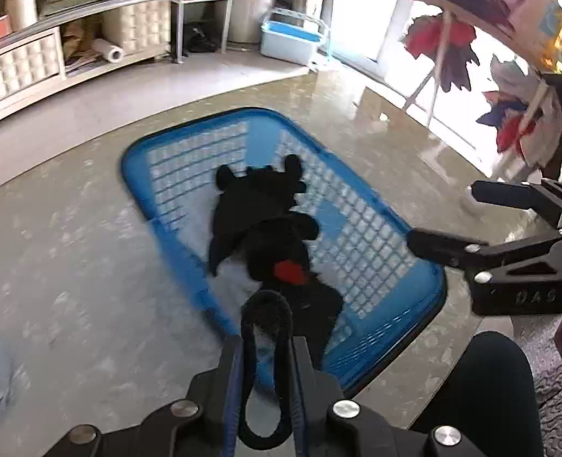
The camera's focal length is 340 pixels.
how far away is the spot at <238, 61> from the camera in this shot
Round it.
174 centimetres
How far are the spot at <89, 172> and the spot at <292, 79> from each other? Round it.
51 centimetres
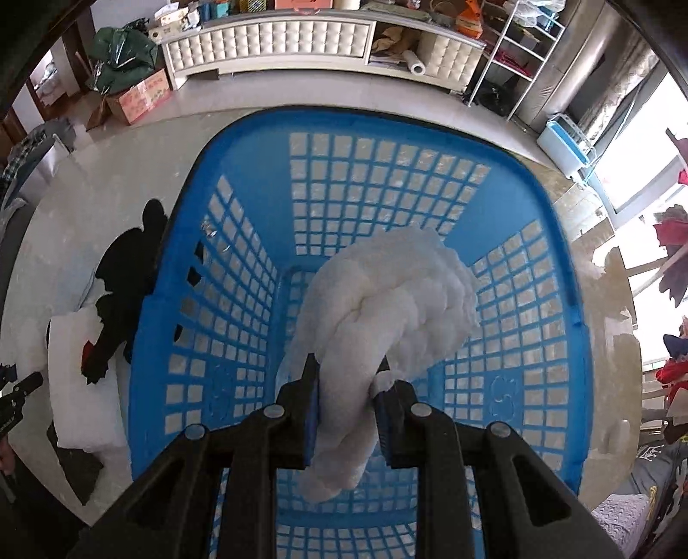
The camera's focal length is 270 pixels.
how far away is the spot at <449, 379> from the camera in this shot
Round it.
21 centimetres
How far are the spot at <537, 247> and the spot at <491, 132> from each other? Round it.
149 centimetres
